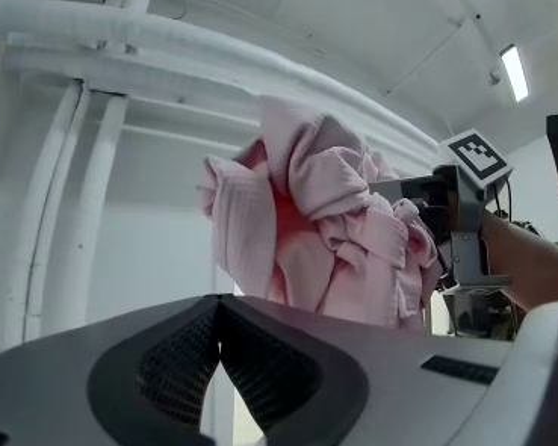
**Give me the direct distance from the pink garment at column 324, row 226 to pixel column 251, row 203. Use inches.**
2.5 in

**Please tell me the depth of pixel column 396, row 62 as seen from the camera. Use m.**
2.222 m

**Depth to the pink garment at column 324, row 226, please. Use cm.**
19.4 cm

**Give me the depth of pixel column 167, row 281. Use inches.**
35.2 in

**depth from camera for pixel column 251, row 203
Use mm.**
175 mm

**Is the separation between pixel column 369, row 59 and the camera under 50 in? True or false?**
false

